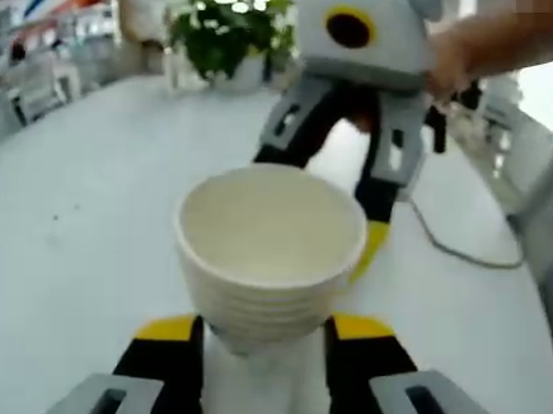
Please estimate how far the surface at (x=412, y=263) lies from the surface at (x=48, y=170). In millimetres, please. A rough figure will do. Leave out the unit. 555
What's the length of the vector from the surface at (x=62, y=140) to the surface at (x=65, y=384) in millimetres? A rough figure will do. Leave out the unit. 536
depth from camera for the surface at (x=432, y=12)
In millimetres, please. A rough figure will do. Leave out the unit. 103
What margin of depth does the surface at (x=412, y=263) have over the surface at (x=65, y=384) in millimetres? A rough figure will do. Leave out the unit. 124
